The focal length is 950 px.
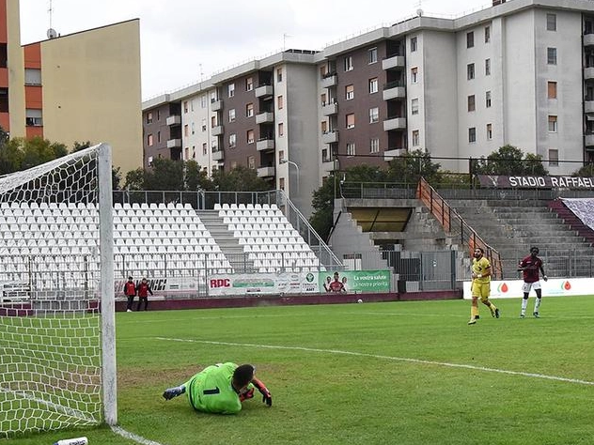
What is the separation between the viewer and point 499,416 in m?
10.2

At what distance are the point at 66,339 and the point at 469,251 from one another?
34703 millimetres

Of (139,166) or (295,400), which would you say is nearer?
(295,400)

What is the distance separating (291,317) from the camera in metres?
31.2

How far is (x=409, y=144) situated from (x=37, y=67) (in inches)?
1192

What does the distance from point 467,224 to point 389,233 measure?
15.4 feet

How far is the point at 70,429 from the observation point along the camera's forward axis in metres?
10.4

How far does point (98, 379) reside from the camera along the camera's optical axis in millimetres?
14744

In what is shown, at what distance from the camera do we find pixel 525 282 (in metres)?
26.2

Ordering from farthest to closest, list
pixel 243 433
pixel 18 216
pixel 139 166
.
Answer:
pixel 139 166 → pixel 18 216 → pixel 243 433

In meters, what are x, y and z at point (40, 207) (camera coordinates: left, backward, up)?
(8.51, -32.10, 0.52)

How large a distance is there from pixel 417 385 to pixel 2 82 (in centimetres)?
5799

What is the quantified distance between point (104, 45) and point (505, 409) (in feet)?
207

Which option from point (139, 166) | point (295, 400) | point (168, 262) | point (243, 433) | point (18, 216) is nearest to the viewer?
point (243, 433)

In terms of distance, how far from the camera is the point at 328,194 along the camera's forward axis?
240 ft

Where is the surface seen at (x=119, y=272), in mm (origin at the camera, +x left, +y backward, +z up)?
(7422, -40360, -2108)

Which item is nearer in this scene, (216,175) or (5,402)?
(5,402)

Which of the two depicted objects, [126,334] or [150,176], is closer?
[126,334]

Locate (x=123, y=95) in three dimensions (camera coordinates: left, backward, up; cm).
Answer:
(1278, -7093, 940)

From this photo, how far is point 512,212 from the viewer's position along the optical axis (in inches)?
2329

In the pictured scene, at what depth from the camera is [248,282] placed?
139ft

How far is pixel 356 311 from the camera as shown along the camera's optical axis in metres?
34.7

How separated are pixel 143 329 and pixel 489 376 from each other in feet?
50.0
